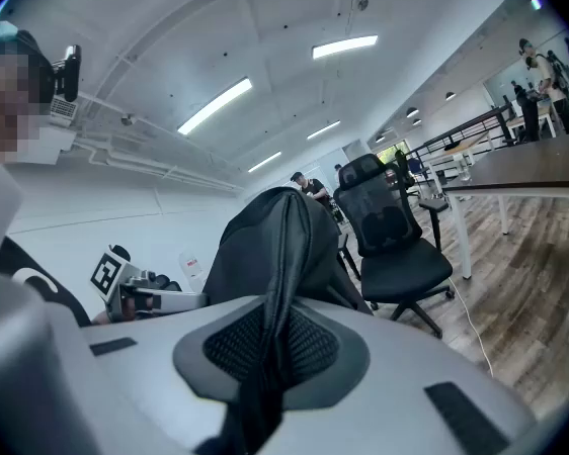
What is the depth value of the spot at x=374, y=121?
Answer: 12.9 feet.
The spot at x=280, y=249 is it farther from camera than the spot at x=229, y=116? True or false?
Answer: False.
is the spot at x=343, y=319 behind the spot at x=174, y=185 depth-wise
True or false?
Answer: False.
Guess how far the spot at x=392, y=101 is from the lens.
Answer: 9.0 feet.
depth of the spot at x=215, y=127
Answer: 10.2 feet.
